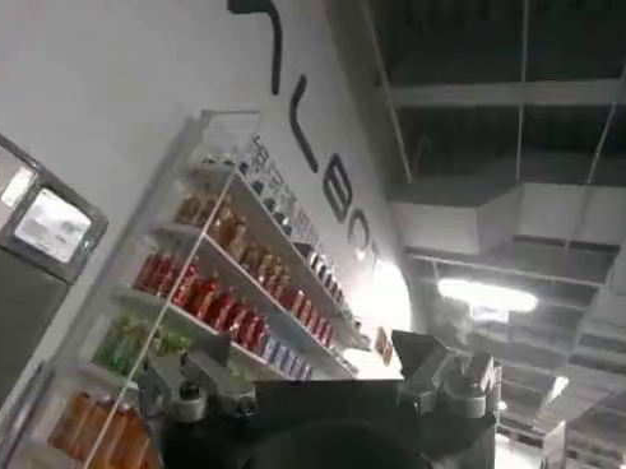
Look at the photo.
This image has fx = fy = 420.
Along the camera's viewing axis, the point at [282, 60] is 272 cm out.
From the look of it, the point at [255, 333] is 226 cm from the camera.
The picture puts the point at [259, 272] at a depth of 230 cm.
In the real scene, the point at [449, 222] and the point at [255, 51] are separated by 347 cm, point to point.
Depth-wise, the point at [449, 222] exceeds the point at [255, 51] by 270 cm.
